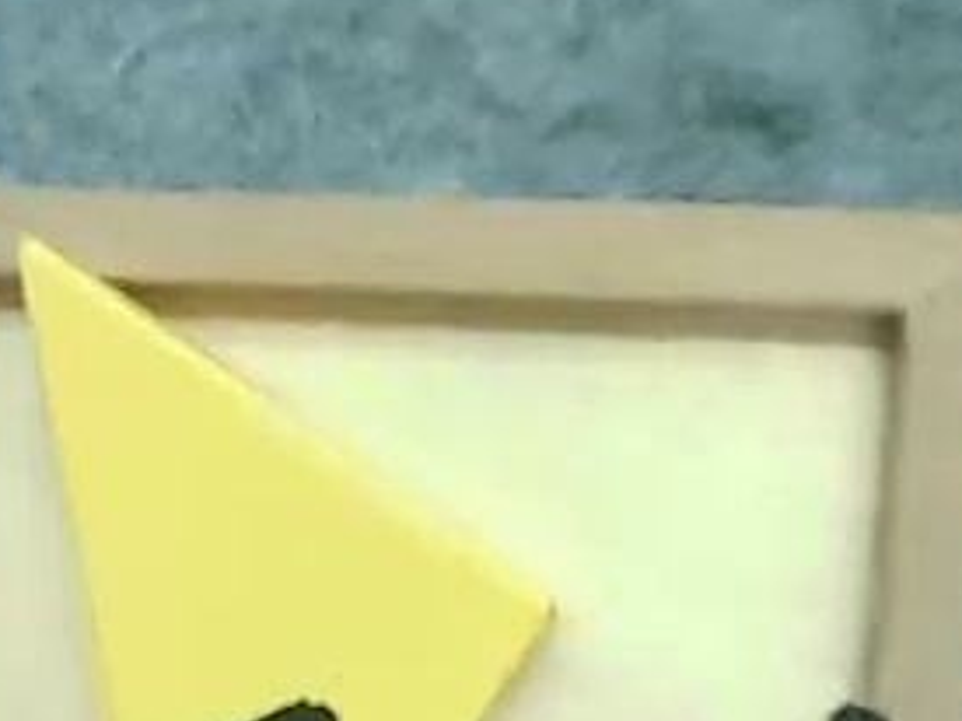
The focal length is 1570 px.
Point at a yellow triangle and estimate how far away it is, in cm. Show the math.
Location: (243, 565)
Opposite edges: (102, 699), (296, 420)
Size in the image = sqrt((296 - 102)^2 + (699 - 420)^2) = 340 px
Actual size ≈ 3.6 cm
Depth = focal length * actual size / size in the image = 1570 * 3.6 / 340 = 16.6 cm
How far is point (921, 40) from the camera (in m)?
0.17
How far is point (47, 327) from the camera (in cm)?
16.8
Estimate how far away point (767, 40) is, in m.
0.17
